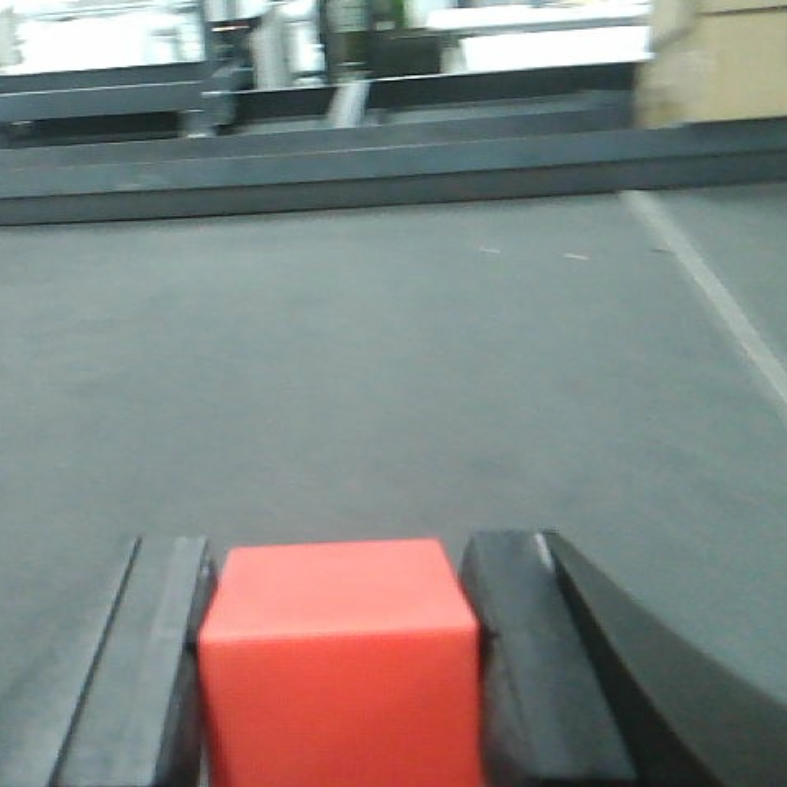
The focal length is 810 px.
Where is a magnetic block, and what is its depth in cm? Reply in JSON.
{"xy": [338, 648], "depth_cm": 9.4}
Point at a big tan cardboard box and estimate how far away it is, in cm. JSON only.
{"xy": [728, 61], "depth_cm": 93.4}
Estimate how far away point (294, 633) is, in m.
0.094
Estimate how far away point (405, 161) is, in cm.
102.9
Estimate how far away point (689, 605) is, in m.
0.445
